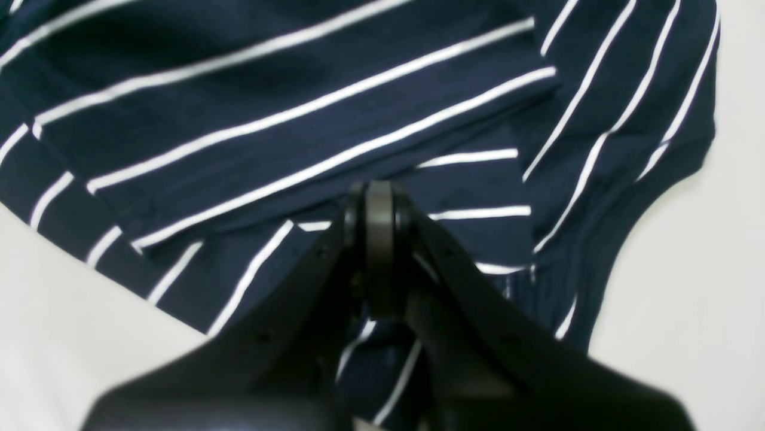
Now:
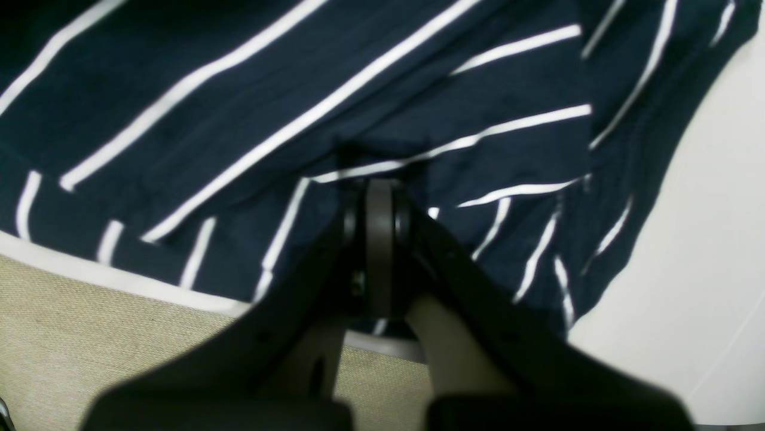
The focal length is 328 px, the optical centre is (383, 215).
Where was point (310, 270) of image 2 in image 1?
on the gripper
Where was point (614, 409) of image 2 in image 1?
on the gripper
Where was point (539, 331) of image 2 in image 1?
on the gripper
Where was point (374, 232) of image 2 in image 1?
moved
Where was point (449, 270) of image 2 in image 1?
on the gripper
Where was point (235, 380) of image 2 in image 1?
on the gripper
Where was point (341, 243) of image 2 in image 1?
on the gripper
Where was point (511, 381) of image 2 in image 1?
on the gripper
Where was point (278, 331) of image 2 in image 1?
on the gripper
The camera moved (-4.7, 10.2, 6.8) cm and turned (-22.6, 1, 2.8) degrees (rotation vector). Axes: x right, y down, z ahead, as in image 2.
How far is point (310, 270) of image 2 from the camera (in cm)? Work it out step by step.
Same point in image 1: it moves with the camera, so can't triangulate
Depth by eye ≈ 7.7 cm
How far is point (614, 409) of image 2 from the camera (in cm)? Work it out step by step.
Same point in image 1: it moves with the camera, so can't triangulate
Depth by eye ≈ 3.8 cm
